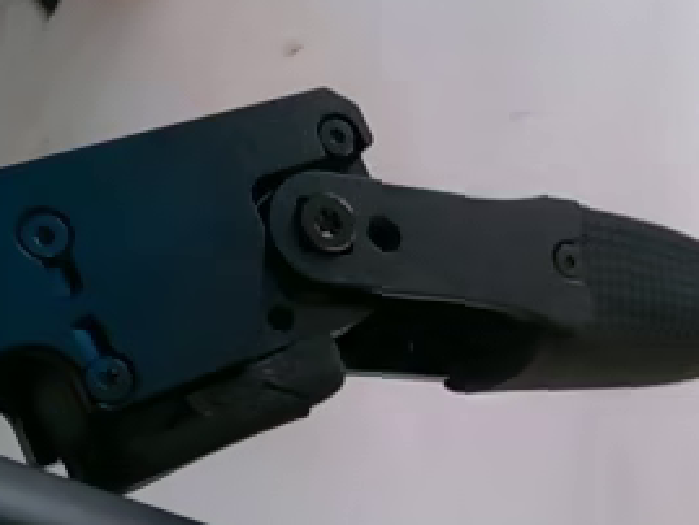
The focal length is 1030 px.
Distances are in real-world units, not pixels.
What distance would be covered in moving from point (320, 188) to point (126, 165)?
0.018m

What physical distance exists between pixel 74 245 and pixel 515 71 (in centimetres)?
30.8

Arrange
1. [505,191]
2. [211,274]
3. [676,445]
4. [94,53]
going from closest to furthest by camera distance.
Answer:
[211,274]
[94,53]
[505,191]
[676,445]

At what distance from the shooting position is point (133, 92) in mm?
229

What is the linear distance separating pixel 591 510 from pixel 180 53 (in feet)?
0.903

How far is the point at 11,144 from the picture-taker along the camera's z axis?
202 millimetres

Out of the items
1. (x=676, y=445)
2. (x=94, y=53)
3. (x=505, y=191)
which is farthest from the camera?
(x=676, y=445)

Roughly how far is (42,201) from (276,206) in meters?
0.020

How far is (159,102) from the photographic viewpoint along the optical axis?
0.770 feet

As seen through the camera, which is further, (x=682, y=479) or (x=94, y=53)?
(x=682, y=479)

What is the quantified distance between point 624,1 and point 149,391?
0.418 meters

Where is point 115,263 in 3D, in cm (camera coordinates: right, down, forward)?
(-1.9, 0.0, 8.7)

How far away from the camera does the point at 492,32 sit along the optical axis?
360 mm

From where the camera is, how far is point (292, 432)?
0.892ft

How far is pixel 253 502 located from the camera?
0.259m

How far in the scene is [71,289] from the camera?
8.5cm

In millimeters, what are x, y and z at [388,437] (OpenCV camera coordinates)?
(12, 54, 308)

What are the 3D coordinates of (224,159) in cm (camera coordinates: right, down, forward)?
(-1.1, -0.9, 9.4)

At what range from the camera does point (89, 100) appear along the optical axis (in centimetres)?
21.8

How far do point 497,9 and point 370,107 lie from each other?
0.088m

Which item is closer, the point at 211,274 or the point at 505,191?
the point at 211,274

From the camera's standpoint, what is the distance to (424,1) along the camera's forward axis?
326 mm
